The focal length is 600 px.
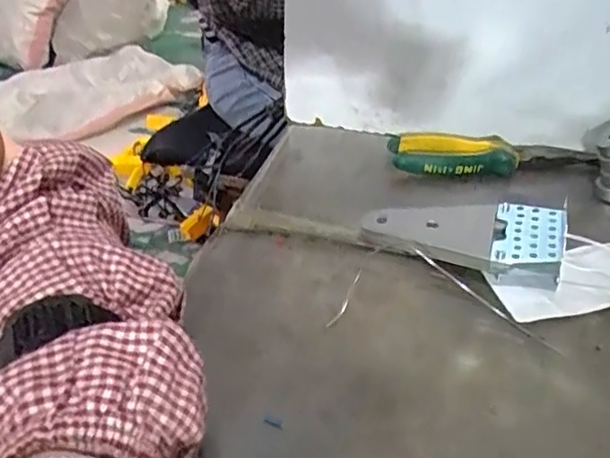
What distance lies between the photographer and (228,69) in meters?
1.17

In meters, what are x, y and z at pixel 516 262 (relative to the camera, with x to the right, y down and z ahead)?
(0.133, 0.021, 0.370)

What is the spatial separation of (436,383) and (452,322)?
0.05 metres

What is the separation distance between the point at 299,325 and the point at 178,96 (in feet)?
7.74

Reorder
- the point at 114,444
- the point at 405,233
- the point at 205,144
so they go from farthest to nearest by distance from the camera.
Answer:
1. the point at 205,144
2. the point at 405,233
3. the point at 114,444

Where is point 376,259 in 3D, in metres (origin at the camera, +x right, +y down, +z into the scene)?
(0.049, 0.021, 0.413)

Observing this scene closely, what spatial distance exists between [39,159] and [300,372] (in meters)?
0.17

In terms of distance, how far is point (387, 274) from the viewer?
1.319ft

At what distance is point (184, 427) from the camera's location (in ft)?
0.70

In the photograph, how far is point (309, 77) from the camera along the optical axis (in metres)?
0.59

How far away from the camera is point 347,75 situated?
599mm

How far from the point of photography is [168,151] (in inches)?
50.03

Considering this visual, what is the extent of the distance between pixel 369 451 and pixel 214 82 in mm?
986

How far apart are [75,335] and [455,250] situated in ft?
0.80

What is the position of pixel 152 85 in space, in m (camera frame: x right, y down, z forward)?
(-0.666, -0.629, 2.689)

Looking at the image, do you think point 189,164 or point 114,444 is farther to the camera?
point 189,164

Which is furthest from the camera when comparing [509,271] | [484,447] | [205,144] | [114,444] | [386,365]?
[205,144]

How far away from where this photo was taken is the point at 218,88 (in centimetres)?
118.1

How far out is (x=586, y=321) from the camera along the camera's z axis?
36.2 cm

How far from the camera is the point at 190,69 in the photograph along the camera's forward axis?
281.5 cm

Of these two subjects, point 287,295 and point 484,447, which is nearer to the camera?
point 484,447

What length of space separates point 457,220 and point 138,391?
0.874 ft

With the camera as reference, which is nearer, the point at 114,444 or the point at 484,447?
the point at 114,444
